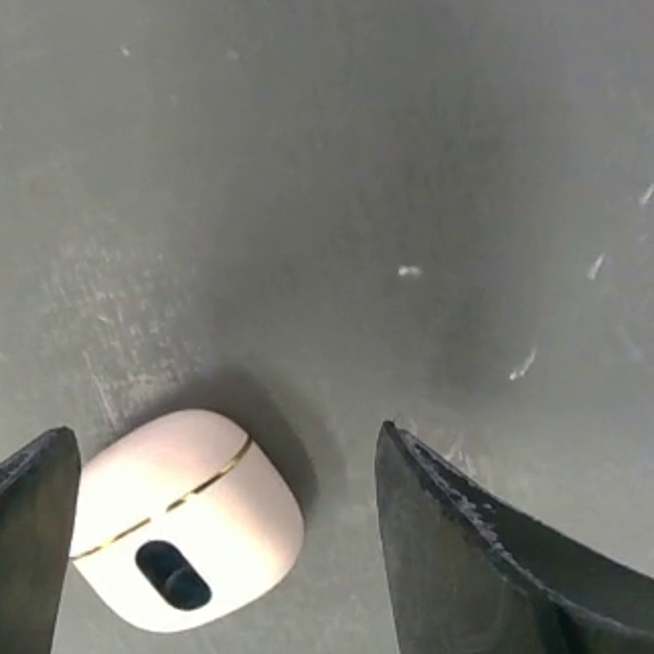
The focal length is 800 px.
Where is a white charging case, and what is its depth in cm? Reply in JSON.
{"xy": [187, 533], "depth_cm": 16.4}
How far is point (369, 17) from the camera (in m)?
0.141
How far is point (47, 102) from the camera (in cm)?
16.5
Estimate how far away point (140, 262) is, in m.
0.172
